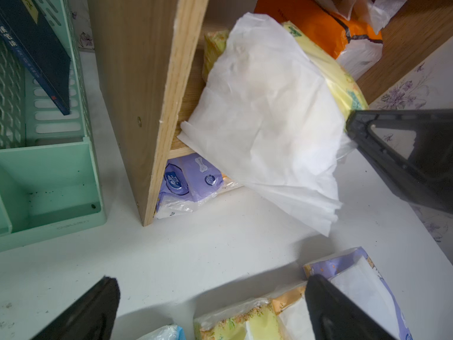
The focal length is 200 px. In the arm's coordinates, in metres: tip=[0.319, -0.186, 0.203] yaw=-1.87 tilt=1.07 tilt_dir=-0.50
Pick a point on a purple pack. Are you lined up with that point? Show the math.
Purple pack: pixel (191, 178)
Spot straight below the gripper: (161, 298)
Gap right in the picture: about 0.012 m
Gap up in the picture: about 0.124 m
Picture right, in the arm's axes = (cos(yaw), sin(yaw)) = (cos(-1.87), sin(-1.87)) = (-0.295, -0.956)
Picture up, in the arm's axes = (-sin(yaw), cos(yaw)) = (0.956, -0.295)
Move = gap right * picture right + gap up * picture up = 0.012 * (-0.295, -0.956) + 0.124 * (0.956, -0.295) = (0.115, -0.048) m
New position = tip + move = (0.319, -0.186) + (0.115, -0.048) = (0.434, -0.234) m
Distance to move = sqrt(0.115^2 + (-0.048)^2) = 0.125 m
Lined up (within 0.02 m)? 0.125 >= 0.02, so no
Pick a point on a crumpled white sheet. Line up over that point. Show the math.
Crumpled white sheet: pixel (265, 121)
Spot straight below the gripper: (161, 298)
Gap right in the picture: about 0.023 m
Gap up in the picture: about 0.084 m
Picture right, in the arm's axes = (cos(yaw), sin(yaw)) = (cos(-1.87), sin(-1.87)) = (-0.295, -0.956)
Picture up, in the arm's axes = (-sin(yaw), cos(yaw)) = (0.956, -0.295)
Move = gap right * picture right + gap up * picture up = 0.023 * (-0.295, -0.956) + 0.084 * (0.956, -0.295) = (0.074, -0.047) m
New position = tip + move = (0.319, -0.186) + (0.074, -0.047) = (0.393, -0.233) m
Distance to move = sqrt(0.074^2 + (-0.047)^2) = 0.088 m
Lined up before moving (within 0.02 m)? 0.088 >= 0.02, so no
